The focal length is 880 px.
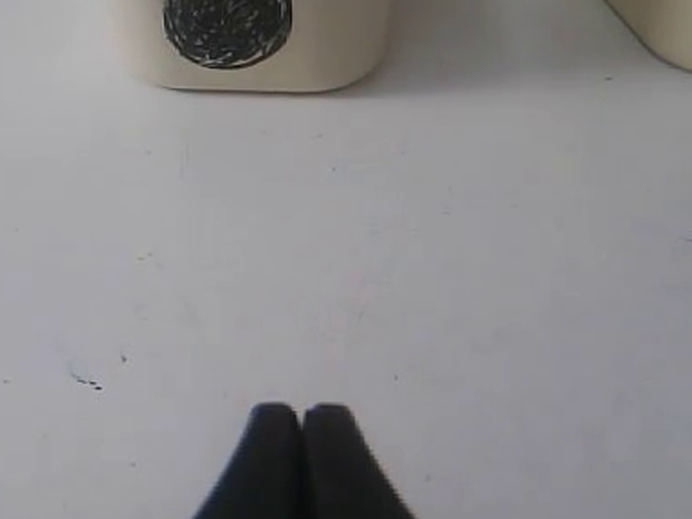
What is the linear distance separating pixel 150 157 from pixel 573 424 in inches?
9.54

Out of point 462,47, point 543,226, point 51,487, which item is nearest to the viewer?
point 51,487

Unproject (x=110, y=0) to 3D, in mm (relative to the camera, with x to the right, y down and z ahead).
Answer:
(-125, -138, 462)

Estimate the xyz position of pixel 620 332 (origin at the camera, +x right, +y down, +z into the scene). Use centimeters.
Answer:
(10.7, 2.8, 35.7)

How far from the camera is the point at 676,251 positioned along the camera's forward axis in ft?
1.306

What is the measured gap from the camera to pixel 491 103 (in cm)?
49.2

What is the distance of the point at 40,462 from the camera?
0.295m

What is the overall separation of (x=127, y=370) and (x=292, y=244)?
0.099 meters

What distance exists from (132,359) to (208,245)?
0.074 m

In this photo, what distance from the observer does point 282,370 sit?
0.332 meters

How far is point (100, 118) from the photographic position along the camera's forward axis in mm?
470

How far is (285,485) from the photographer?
0.093 m

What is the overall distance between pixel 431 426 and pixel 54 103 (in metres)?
0.290

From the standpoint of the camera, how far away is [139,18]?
45.8 cm

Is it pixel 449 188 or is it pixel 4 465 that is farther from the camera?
pixel 449 188

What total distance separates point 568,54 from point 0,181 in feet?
1.092

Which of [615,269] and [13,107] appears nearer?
[615,269]

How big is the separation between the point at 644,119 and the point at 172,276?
0.269m

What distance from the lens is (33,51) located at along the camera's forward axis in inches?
20.76

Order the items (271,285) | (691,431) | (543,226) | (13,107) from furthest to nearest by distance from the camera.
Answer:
1. (13,107)
2. (543,226)
3. (271,285)
4. (691,431)

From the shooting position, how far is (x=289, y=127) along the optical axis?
0.468 meters

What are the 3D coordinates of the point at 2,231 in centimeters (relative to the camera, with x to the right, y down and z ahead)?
(-15.5, -1.3, 39.1)

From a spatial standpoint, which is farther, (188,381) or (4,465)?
(188,381)
